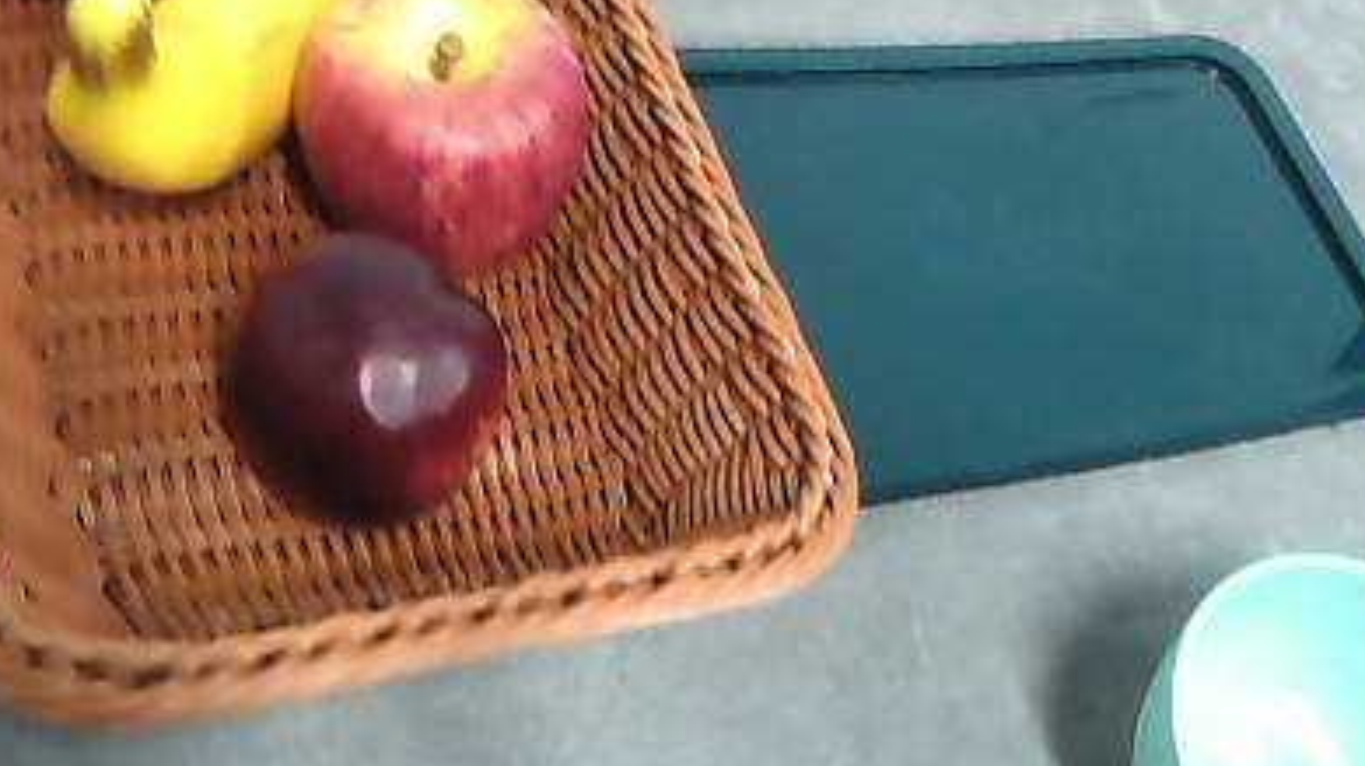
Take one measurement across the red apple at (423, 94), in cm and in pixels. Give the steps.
Real span: about 6.6 cm
Opposite edges: (309, 44), (579, 162)
Span in the image = sqrt((579 - 309)^2 + (162 - 44)^2) = 295 px
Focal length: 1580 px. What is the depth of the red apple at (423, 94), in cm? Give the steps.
Depth = focal length * real span / span in the image = 1580 * 6.6 / 295 = 35.3 cm
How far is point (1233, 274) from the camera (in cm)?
54.1
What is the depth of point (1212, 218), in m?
0.552
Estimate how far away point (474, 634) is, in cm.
32.0
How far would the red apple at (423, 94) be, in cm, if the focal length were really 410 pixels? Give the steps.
Depth = focal length * real span / span in the image = 410 * 6.6 / 295 = 9.2 cm
